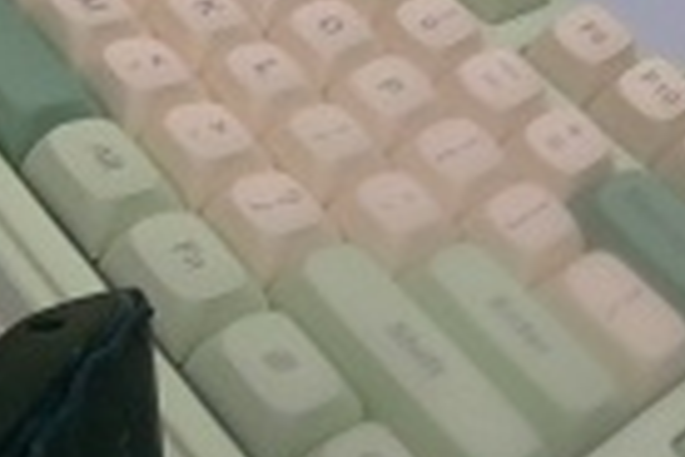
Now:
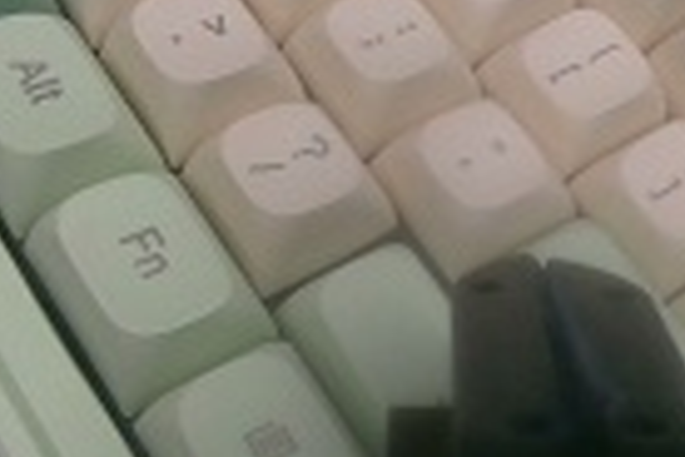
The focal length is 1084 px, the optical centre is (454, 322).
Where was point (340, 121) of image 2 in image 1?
[303, 182]
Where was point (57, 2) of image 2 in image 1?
[106, 116]
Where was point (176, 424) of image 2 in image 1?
[218, 354]
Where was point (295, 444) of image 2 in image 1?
[296, 363]
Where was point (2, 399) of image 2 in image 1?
hidden
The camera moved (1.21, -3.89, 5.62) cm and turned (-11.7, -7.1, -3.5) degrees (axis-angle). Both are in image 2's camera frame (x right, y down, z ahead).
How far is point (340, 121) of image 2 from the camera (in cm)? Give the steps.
In image 1: (303, 182)
Lens distortion: small
With the camera's turn undone = (303, 182) rotated by (11.7, 7.1, 3.5) degrees = (451, -56)
Disparity in y = -56 - 121 = -177 px
Pixels from centre = -56 - 322 = -378 px
Depth = (focal length * move down - pixels from centre * move ahead) / disparity = (1084 * (-3.89) - (-378) * 5.62) / (-177) = (-4216.76 - (-2124.36)) / (-177) = -2092.4 / (-177) = 11.8 cm
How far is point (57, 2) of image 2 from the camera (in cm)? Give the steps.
In image 1: (106, 116)
Lens distortion: small
With the camera's turn undone = (106, 116) rotated by (11.7, 7.1, 3.5) degrees = (253, -134)
Disparity in x = 253 - 57 = 196 px
Pixels from centre = 253 - 454 = -201 px
Depth = (focal length * move right - pixels from centre * move ahead) / disparity = (1084 * 1.21 - (-201) * 5.62) / 196 = (1311.64 - (-1129.62)) / 196 = 2441.26 / 196 = 12.5 cm
